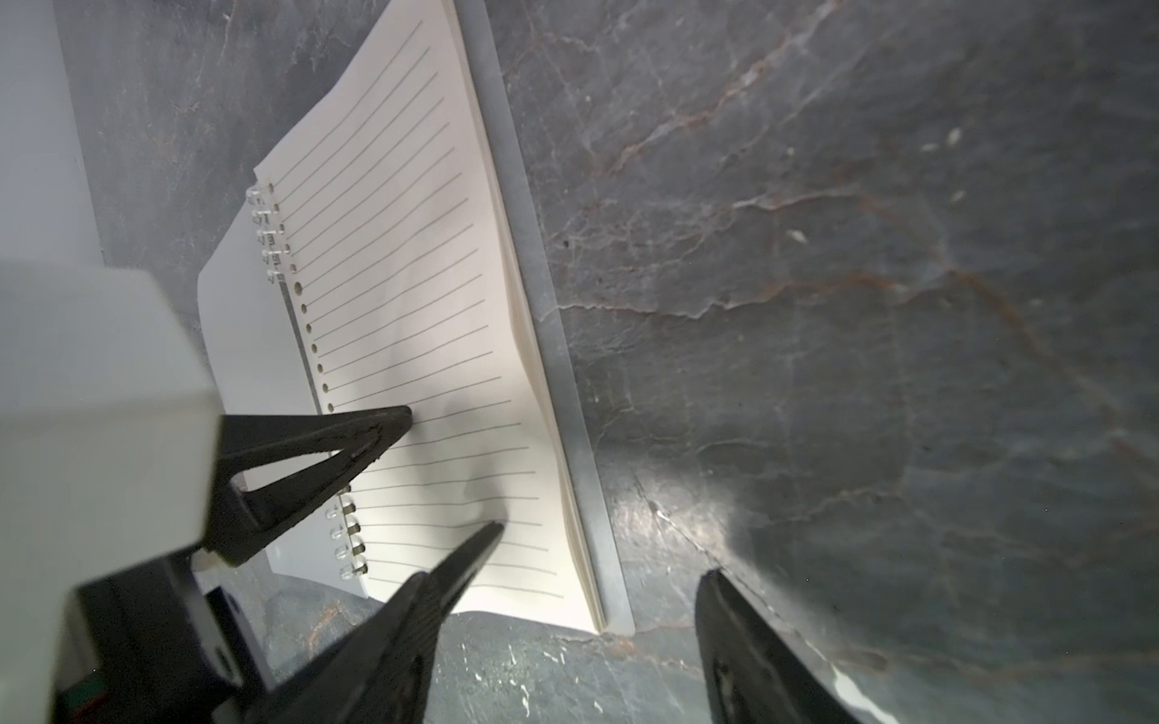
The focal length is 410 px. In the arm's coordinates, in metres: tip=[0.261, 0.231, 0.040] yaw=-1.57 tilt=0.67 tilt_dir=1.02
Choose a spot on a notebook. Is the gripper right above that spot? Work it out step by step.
Notebook: pixel (580, 450)
Where the gripper would land: (630, 527)
Error right in the image: about -0.018 m
Error up in the image: about 0.019 m
Image right, in the arm's axes = (cos(yaw), sin(yaw)) = (cos(-1.57), sin(-1.57)) = (0.001, -1.000)
Image up, in the arm's axes = (-sin(yaw), cos(yaw)) = (1.000, 0.001)
Move = error right * image right + error up * image up = -0.018 * (0.001, -1.000) + 0.019 * (1.000, 0.001) = (0.019, 0.018) m
Goal = tip + move = (0.261, 0.231) + (0.019, 0.018) = (0.280, 0.249) m
Length of the move = sqrt(0.019^2 + 0.018^2) = 0.026 m
Lined up (within 0.02 m)? 0.026 >= 0.02, so no
